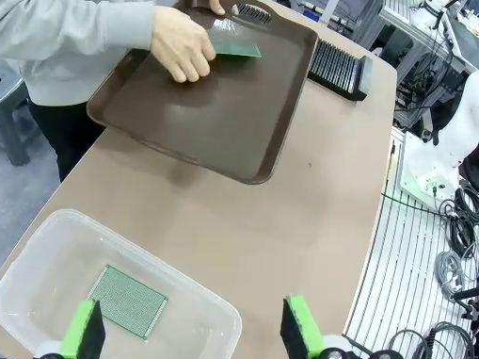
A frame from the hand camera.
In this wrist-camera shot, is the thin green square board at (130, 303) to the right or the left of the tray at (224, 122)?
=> left
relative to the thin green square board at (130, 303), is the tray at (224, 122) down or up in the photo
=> up
